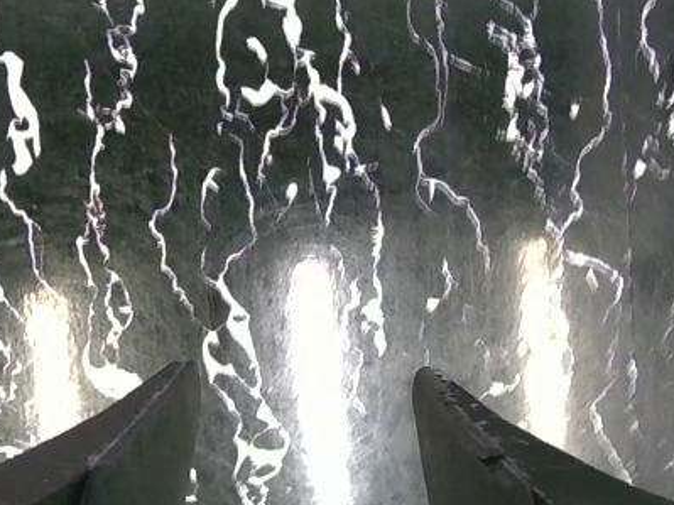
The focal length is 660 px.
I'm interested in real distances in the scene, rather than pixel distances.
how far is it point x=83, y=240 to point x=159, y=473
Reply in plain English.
Around 8 inches.
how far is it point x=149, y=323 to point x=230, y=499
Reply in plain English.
Around 4 inches.
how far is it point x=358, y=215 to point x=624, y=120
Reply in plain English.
Around 6 inches.
